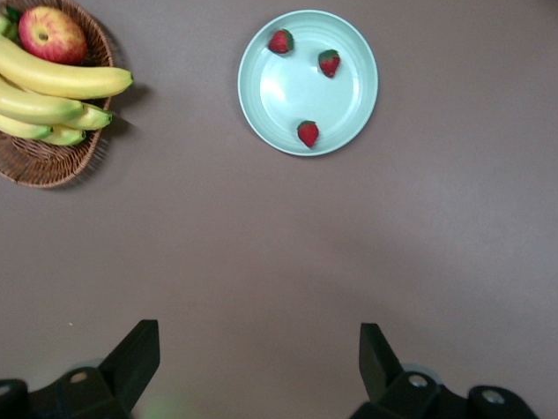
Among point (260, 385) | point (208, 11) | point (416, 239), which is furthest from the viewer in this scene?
point (260, 385)

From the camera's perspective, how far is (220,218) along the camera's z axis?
0.55 m

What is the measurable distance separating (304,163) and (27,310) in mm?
551

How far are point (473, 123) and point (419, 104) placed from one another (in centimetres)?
8.8

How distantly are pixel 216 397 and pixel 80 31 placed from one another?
62.7 centimetres

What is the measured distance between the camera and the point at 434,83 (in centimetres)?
50.1

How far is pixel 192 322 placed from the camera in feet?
1.94

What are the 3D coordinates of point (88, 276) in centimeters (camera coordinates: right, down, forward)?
(-32.7, 11.5, 58.4)

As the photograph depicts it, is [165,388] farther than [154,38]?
Yes

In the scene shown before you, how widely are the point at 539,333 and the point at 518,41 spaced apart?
0.47m

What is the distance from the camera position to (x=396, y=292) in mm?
566

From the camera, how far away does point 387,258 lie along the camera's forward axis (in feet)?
1.82

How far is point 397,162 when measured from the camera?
526 millimetres

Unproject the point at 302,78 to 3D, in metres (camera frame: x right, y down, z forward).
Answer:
(0.035, -0.193, 0.504)

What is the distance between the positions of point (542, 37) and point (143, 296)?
2.407ft

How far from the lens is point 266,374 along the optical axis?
1.985 feet

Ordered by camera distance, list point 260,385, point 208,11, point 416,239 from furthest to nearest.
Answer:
point 260,385 > point 416,239 > point 208,11

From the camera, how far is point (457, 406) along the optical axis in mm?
99

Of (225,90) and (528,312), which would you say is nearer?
(225,90)

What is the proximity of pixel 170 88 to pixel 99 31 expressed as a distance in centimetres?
11.5

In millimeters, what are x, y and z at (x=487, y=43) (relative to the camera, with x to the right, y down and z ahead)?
(301, -239, 488)

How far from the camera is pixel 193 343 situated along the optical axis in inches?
23.61

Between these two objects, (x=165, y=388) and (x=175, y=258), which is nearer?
(x=175, y=258)
